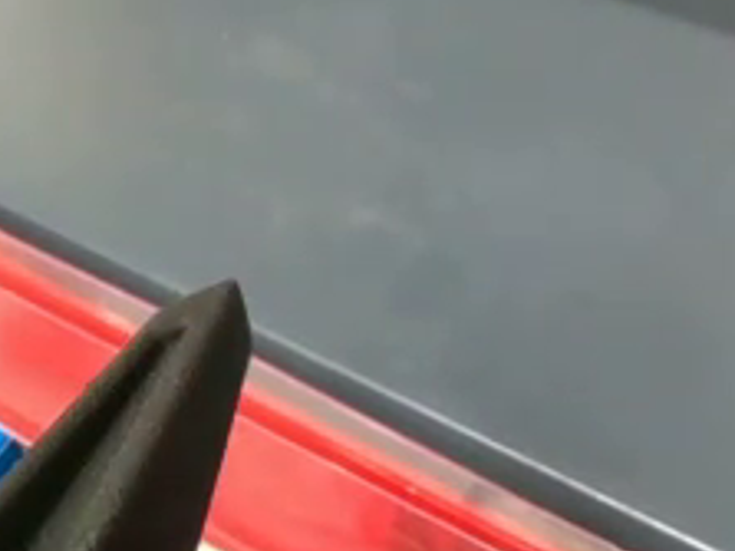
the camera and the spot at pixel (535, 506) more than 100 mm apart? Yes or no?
yes
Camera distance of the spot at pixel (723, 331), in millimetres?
327
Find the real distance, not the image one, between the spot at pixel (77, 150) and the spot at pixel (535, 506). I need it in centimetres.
23.1
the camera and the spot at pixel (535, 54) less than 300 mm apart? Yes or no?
no
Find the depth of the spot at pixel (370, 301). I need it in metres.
0.354
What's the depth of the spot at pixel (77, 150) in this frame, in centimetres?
42.8
